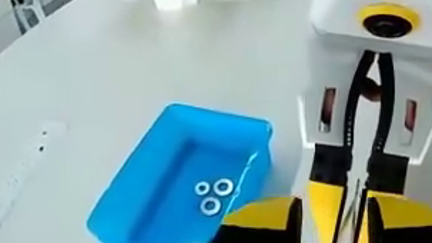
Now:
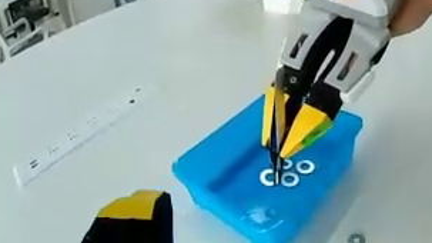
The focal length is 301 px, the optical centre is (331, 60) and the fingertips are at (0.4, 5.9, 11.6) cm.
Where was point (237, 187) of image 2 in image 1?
[159, 227]
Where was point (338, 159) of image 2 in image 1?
[256, 171]
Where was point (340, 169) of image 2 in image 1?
[259, 181]
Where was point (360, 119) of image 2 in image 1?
[268, 123]
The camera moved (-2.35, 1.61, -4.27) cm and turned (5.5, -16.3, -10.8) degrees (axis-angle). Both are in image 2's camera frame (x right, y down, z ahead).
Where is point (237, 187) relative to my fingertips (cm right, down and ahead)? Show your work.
Match in image 1: (159, 227)
Lens distortion: too large to triangulate
Estimated depth ≈ 28.1 cm
Right of the camera ≈ -9.8 cm
Down from the camera ≈ 13.2 cm
From the fingertips = (right, down, depth) − fingertips = (-9.8, 13.2, 28.1) − (0.4, 5.9, 11.6) = (-10.2, 7.3, 16.5) cm
Would the fingertips close on that exact spot? no
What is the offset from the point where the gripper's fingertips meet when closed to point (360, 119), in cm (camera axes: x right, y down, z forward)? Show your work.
Match in image 1: (268, 123)
Lens distortion: small
With the camera's turn undone = (268, 123) rotated by (-5.5, 16.3, 10.8) degrees = (340, 147)
Shift in y = 147 − 119 = 28 px
Pixels from centre = 147 − 60 = 87 px
Depth = (focal length × move down − pixels from centre × move ahead) / shift = (301 × 1.61 − 87 × (-4.27)) / 28 = (484.61 − (-371.49)) / 28 = 856.1 / 28 = 30.6 cm
Right of the camera = (x − centre x) × depth / focal length = (360 − 331) × 30.6 / 301 = 2.9 cm
Down from the camera = (y − centre y) × depth / focal length = (119 − 60) × 30.6 / 301 = 6.0 cm
From the fingertips = (right, down, depth) − fingertips = (2.9, 6.0, 30.6) − (0.4, 5.9, 11.6) = (2.5, 0.1, 19.0) cm
Would the fingertips close on that exact spot? no
